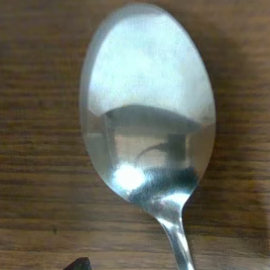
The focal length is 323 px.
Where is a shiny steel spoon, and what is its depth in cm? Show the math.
Pixel: (151, 109)
Endpoints: (95, 170), (204, 170)
Size in the image = 204 − 95 = 109 px
Actual size ≈ 3.3 cm
Distance from the camera = focal length × actual size / size in the image = 323 × 3.3 / 109 = 9.8 cm
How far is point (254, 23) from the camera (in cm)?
10.1
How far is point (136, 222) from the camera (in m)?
0.111
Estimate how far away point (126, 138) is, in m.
0.095
